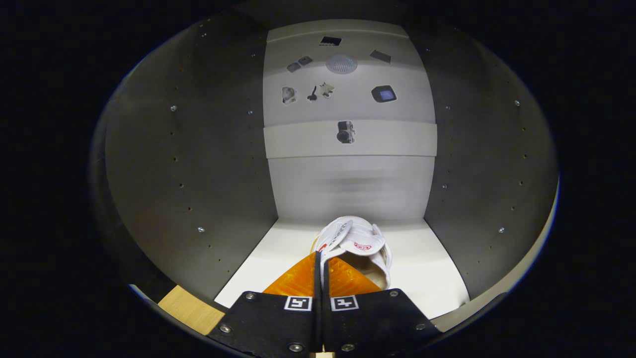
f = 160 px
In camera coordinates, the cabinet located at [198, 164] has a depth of 15.1 centimeters.
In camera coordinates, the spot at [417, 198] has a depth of 28.6 centimeters.
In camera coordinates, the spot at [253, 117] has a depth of 25.1 centimeters.
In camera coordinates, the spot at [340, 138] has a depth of 27.4 centimeters.
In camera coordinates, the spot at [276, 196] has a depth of 33.3 centimeters.
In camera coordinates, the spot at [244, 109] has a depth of 22.3 centimeters.
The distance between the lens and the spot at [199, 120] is 14.1 centimeters.
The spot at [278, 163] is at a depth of 30.6 centimeters.
